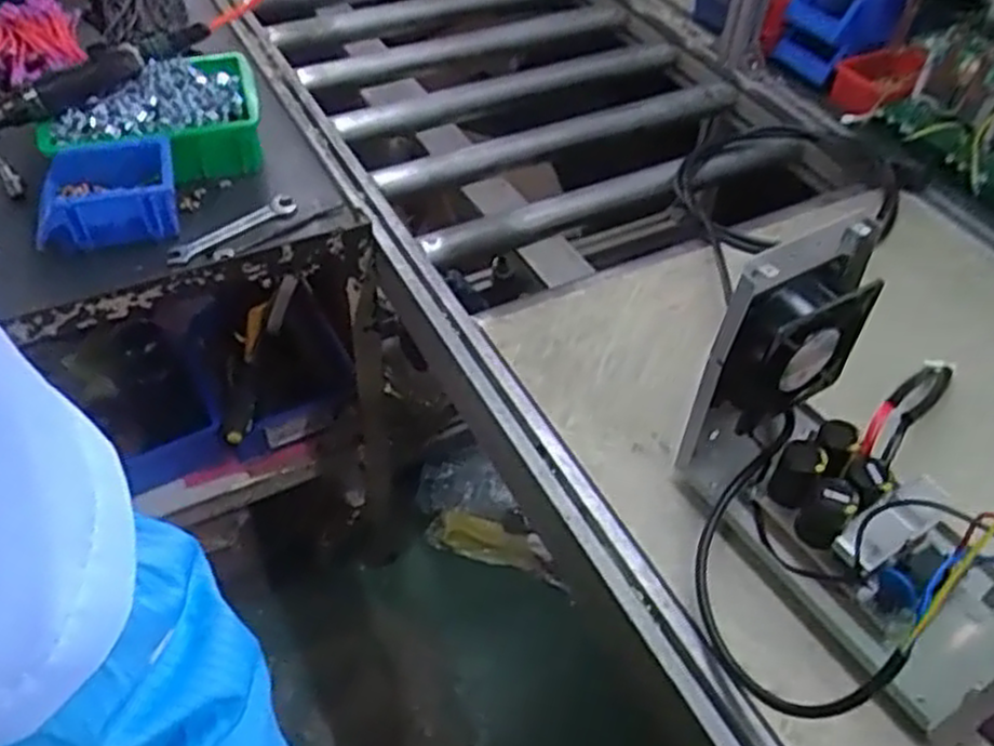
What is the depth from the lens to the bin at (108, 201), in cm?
92.8
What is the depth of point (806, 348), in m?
0.643
